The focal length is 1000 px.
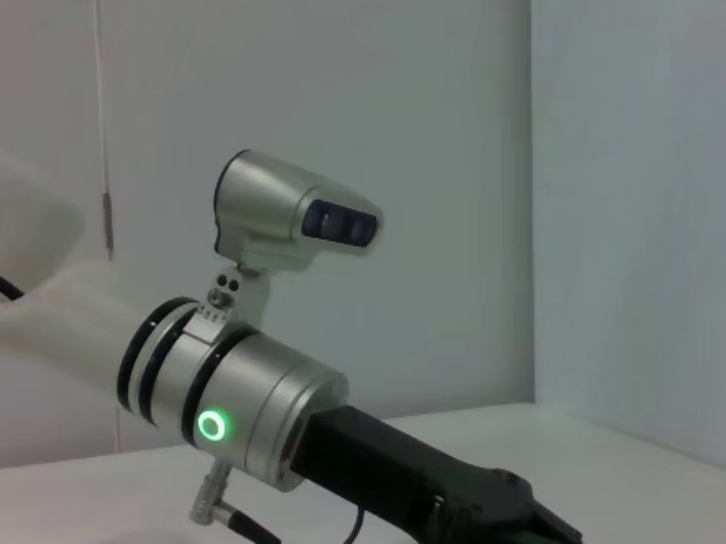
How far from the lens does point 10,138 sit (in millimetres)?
731

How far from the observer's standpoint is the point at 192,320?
17.61 inches

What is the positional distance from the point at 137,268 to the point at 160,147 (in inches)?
3.68

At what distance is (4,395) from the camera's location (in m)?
0.749

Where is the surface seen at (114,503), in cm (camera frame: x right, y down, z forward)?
(-16.0, 15.0, 67.2)

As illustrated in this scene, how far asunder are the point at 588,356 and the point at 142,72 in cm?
42.7

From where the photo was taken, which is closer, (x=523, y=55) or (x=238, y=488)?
(x=238, y=488)

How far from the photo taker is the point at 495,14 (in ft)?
2.956

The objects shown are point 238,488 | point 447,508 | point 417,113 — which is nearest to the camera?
point 447,508

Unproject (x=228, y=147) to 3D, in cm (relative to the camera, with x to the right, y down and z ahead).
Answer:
(-10.4, -9.8, 80.2)

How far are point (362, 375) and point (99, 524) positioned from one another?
30.4 centimetres

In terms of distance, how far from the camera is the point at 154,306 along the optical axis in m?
0.454

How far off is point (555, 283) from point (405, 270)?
135 millimetres

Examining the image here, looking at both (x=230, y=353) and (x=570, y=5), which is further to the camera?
(x=570, y=5)

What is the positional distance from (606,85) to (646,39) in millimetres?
58

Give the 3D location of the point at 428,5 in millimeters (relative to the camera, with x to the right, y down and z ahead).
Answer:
(57, -229, 869)

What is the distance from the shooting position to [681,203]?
0.727 metres

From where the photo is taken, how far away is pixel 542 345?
0.918 meters

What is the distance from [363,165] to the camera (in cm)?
85.9

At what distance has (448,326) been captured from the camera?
3.018 feet

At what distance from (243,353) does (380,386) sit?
46.3 centimetres

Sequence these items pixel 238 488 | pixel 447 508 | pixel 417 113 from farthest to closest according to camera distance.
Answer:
1. pixel 417 113
2. pixel 238 488
3. pixel 447 508

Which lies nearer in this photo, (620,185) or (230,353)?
(230,353)
